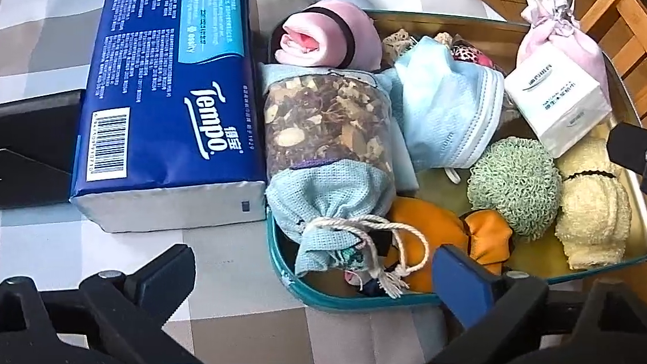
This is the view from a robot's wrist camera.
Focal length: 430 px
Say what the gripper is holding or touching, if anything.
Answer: The gripper isn't holding anything.
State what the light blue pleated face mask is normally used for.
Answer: covering the nose and mouth
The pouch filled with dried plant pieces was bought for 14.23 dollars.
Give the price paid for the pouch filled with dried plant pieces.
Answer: 14.23 dollars
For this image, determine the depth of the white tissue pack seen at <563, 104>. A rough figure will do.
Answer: It's 9 inches away.
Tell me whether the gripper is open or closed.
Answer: open
